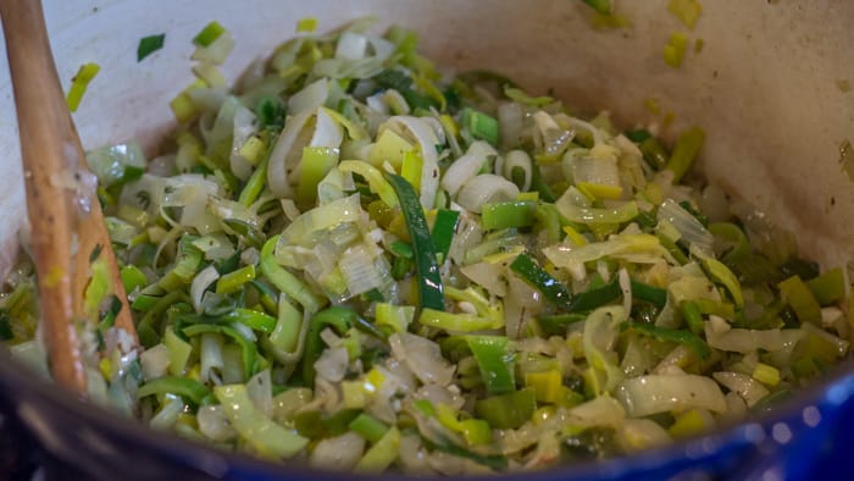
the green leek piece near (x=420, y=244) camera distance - 37.6 cm.
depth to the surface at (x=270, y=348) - 36.9 cm.
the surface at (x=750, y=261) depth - 40.7 cm.
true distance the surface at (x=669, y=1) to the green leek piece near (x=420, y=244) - 12.2 cm.
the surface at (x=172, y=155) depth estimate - 43.9 cm.
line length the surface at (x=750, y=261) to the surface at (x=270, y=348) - 14.8 cm.
